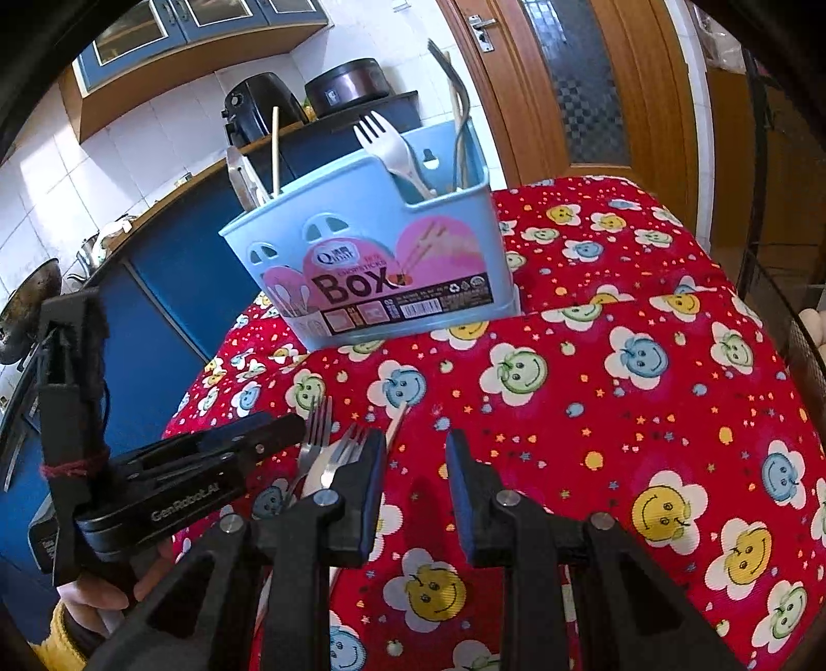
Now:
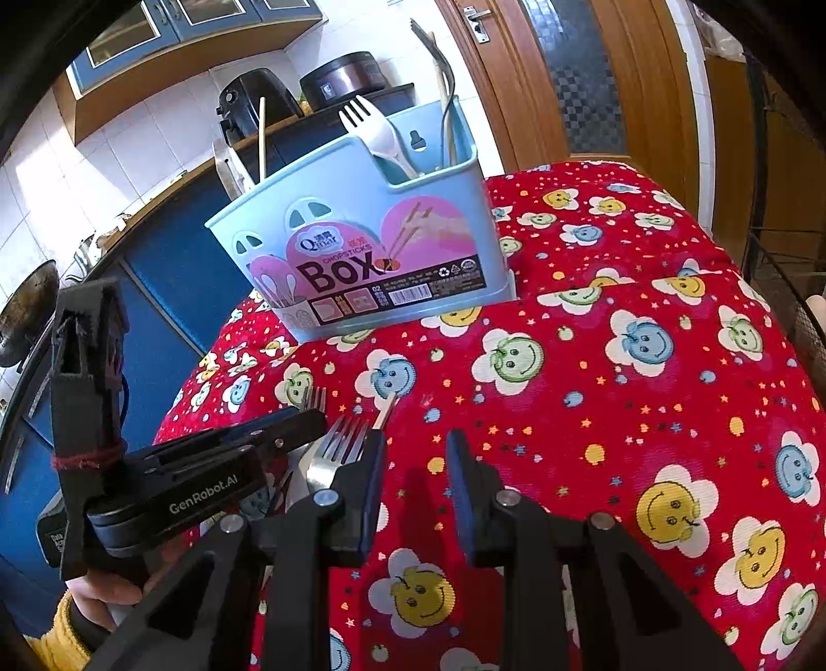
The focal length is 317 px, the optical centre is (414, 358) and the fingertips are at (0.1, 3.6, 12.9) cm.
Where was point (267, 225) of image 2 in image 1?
[284, 237]
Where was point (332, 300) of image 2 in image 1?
[344, 311]
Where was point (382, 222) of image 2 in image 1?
[397, 239]
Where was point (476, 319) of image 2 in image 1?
[484, 333]
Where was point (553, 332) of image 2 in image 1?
[556, 347]
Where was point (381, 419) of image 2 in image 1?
[394, 427]
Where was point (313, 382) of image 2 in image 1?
[325, 389]
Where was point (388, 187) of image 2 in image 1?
[405, 206]
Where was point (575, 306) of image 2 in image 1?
[577, 322]
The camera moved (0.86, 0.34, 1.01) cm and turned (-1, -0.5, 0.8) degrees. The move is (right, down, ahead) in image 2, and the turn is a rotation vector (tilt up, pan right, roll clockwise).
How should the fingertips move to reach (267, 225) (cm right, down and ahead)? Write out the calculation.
In image 1: (284, 237)
Lens distortion: too large to triangulate
Depth by eye ≈ 17.1 cm
Right of the camera ≈ -9.2 cm
Down from the camera ≈ -8.3 cm
From the fingertips = (right, down, depth) − fingertips = (-9.2, -8.3, 17.1) − (0.1, 3.6, 12.9) = (-9.3, -11.9, 4.2) cm
Between the fingers? no
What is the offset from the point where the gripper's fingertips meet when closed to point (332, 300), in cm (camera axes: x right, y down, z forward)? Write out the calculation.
In image 1: (344, 311)
Lens distortion: too large to triangulate
Depth by eye ≈ 21.1 cm
Right of the camera ≈ -5.7 cm
Down from the camera ≈ -4.0 cm
From the fingertips = (right, down, depth) − fingertips = (-5.7, -4.0, 21.1) − (0.1, 3.6, 12.9) = (-5.8, -7.6, 8.2) cm
Between the fingers? no
